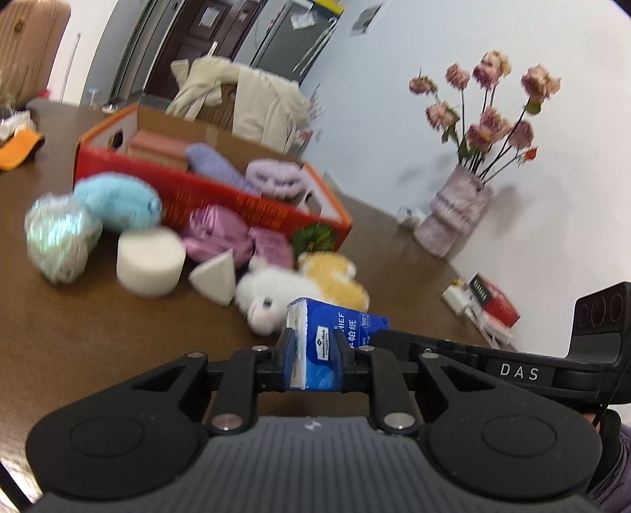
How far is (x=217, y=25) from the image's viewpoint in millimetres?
3095

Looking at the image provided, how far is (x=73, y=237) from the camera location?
15.5 centimetres

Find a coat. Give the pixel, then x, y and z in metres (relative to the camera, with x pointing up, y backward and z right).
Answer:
[245, 103], at (0.604, -0.972, -0.261)

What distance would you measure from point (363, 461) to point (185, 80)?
1.22 meters

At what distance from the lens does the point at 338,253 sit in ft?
1.47

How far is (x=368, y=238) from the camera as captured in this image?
1.877 ft

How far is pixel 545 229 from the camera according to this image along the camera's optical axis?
53.3 cm

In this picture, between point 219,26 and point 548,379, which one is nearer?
point 548,379

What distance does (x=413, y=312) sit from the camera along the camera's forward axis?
0.42 m

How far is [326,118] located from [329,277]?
6.007 ft

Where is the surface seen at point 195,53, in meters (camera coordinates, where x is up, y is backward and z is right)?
(3.114, -3.291, -1.772)

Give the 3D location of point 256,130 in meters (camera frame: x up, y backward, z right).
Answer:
(0.502, -1.021, -0.218)

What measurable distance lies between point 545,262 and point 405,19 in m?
1.58

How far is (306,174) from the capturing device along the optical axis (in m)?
0.50

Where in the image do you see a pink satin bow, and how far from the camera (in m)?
(229, 237), 0.254 m

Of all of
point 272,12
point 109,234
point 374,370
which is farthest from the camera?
point 272,12

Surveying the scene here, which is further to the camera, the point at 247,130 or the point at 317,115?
the point at 317,115

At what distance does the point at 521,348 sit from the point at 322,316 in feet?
2.04

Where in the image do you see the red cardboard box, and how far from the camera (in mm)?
[245,201], 291 mm

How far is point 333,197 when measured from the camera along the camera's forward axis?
412 mm
